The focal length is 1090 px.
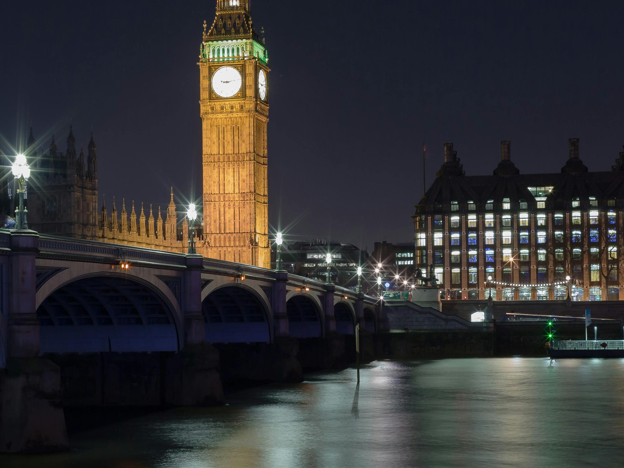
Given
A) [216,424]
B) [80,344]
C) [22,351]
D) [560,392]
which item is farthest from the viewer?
[560,392]

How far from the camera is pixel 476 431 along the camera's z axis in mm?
44651

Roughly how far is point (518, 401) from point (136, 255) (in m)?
24.5

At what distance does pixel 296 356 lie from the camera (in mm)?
76599

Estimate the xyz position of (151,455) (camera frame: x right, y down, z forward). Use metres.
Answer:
(-5.34, 7.37, 35.55)

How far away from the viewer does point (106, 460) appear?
34.3 metres

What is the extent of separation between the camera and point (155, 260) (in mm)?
48930

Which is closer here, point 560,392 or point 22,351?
point 22,351

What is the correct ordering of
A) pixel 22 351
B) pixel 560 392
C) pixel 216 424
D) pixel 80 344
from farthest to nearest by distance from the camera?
pixel 560 392
pixel 80 344
pixel 216 424
pixel 22 351

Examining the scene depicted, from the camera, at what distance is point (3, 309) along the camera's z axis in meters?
34.7

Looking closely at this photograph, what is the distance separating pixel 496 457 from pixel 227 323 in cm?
4180

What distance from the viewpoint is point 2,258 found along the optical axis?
34740 millimetres

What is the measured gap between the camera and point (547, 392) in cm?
6613

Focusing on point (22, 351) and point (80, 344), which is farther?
point (80, 344)

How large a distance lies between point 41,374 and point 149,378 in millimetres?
19718

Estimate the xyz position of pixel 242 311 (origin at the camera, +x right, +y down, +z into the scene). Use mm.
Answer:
(-4855, 5452, 75595)

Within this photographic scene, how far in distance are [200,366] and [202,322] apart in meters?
2.21

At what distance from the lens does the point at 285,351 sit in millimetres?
75699

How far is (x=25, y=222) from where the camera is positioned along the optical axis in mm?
36674

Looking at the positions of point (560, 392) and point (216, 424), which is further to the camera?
point (560, 392)

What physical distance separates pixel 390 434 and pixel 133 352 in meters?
16.7

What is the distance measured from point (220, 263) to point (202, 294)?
13.6ft

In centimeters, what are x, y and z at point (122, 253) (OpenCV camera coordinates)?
(-779, 82, 4430)
